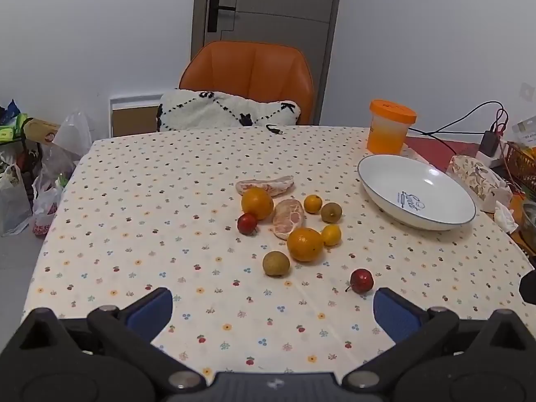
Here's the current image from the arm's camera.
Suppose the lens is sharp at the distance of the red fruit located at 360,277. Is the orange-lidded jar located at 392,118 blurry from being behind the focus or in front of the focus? behind the focus
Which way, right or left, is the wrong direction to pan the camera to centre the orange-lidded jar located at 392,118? left
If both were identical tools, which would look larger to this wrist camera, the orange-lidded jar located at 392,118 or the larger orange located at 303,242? the larger orange
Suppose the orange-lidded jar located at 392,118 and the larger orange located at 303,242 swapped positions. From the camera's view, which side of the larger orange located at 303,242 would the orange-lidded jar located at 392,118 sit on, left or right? left
